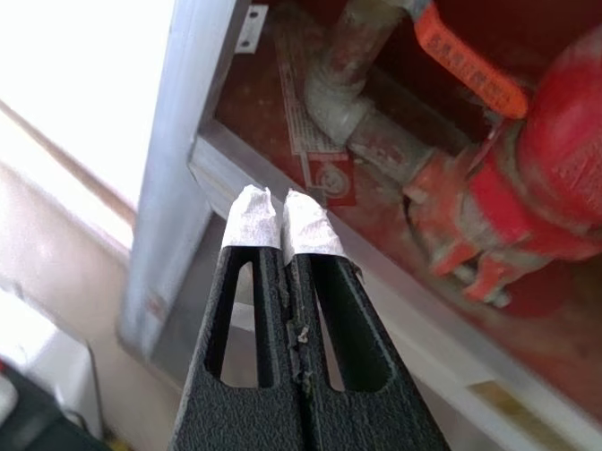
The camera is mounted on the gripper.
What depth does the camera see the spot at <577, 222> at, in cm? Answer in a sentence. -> From the lens, the spot at <577, 222> is about 34.7 centimetres away.
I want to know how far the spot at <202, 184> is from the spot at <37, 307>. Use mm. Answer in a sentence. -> The segment joining the spot at <202, 184> and the spot at <37, 307> has a length of 931 millimetres.
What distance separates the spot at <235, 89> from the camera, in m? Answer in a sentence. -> The distance between the lens and the spot at <235, 89> is 0.453 metres.
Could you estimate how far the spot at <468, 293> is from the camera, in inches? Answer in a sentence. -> Looking through the camera, the spot at <468, 293> is about 16.0 inches away.
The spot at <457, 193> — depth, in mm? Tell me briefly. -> The spot at <457, 193> is at a depth of 402 millimetres.
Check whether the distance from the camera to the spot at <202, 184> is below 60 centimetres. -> yes
